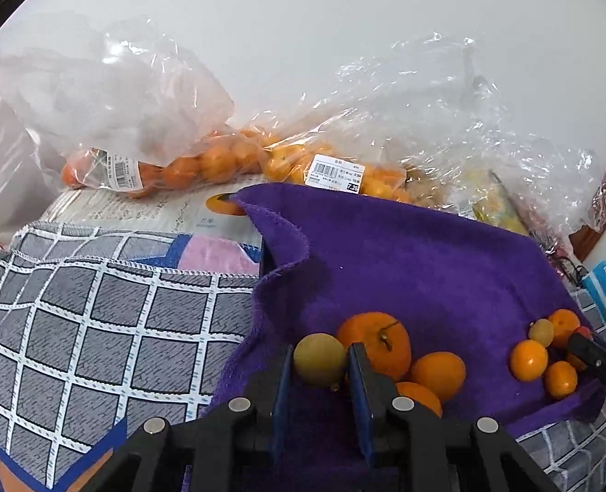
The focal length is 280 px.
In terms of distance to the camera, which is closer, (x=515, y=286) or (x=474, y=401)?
(x=474, y=401)

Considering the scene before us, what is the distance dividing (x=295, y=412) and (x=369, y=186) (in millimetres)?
228

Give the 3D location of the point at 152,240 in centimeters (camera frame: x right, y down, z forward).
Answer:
(-11.4, -0.7, 19.2)

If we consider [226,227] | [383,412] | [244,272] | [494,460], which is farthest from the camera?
[226,227]

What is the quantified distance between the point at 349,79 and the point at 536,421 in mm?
335

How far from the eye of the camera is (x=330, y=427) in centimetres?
10.3

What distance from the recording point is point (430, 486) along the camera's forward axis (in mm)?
39

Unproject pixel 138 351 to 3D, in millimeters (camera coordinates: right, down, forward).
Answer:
(-96, 57, 134)

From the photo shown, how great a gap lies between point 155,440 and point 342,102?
1.027 ft

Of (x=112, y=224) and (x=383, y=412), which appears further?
(x=112, y=224)

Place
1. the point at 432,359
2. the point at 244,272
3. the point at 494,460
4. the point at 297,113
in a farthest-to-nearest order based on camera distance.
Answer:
the point at 297,113, the point at 244,272, the point at 432,359, the point at 494,460

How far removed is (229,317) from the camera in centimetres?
16.4

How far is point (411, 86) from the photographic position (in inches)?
10.37

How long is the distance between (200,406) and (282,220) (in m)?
0.114

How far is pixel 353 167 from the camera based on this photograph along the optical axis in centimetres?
27.7

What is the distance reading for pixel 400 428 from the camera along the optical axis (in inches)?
2.53

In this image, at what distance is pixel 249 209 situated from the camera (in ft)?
0.595

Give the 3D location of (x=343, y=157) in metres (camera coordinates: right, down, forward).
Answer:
(0.042, -0.095, 0.290)

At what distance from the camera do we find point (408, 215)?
247 millimetres

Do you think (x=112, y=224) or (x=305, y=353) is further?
(x=112, y=224)

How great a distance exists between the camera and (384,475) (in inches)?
3.31

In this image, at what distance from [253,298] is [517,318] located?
248 millimetres

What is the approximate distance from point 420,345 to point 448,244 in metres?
0.131
